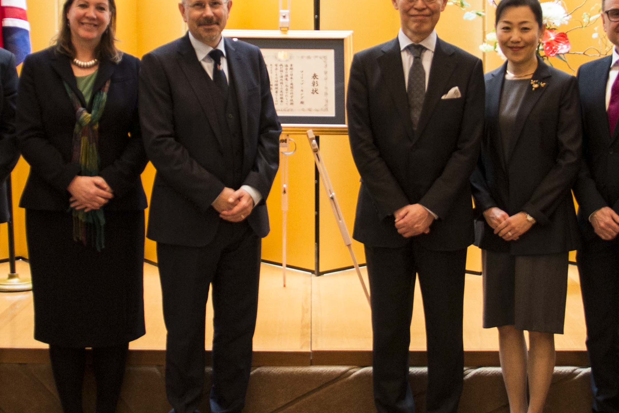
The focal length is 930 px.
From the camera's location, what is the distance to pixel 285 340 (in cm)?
379

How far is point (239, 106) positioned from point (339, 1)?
2063 mm

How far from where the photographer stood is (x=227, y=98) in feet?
10.5

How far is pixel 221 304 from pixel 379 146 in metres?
0.78

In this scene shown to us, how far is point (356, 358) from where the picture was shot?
362 cm

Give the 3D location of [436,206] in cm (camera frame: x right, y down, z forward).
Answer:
(42, -1, 313)

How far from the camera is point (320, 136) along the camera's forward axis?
15.8ft

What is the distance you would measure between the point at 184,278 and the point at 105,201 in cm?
38

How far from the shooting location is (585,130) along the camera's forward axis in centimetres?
329

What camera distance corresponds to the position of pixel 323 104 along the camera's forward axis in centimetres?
437

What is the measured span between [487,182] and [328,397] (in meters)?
1.00

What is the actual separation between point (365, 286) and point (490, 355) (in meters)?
1.17

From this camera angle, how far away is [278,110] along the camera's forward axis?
4345mm

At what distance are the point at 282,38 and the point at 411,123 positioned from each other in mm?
1347

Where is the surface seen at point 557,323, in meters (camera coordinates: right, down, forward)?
(0.83, 0.39, 3.22)

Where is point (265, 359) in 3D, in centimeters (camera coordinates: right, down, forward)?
(-17, 57, 360)

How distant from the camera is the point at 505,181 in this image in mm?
3245

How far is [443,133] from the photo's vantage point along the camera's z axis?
3.19 m
